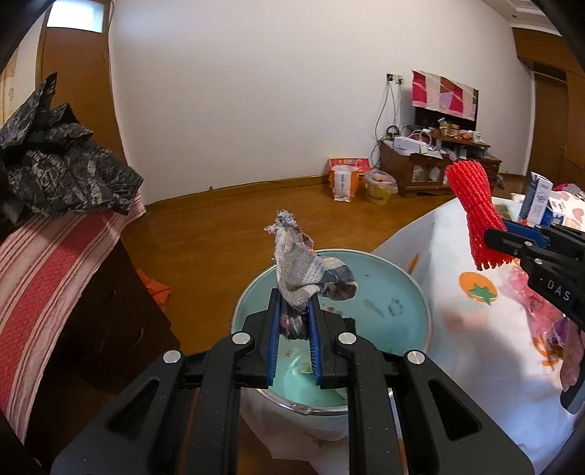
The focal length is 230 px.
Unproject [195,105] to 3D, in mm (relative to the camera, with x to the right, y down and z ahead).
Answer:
(-811, -1124, 1518)

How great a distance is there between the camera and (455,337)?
174 mm

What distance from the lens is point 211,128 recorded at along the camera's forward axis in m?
1.67

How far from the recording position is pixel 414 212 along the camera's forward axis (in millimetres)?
1545

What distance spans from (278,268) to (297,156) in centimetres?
197.1

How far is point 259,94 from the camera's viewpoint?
1.56 metres

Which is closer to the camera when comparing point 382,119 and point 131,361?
point 131,361

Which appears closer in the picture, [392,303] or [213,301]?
[392,303]

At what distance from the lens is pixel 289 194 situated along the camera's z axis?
1.93 metres

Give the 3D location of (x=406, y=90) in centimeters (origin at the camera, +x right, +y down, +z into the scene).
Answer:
(108.0, -142.9, 159.4)

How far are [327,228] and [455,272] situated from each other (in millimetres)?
1235

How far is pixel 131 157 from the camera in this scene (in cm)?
163.9

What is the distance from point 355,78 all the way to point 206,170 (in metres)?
1.58

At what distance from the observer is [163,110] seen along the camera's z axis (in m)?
1.47

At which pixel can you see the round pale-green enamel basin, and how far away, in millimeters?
(409, 288), 250 millimeters

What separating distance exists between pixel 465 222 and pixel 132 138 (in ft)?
7.70

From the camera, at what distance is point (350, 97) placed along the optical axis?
1.64m

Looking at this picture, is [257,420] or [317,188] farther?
[317,188]
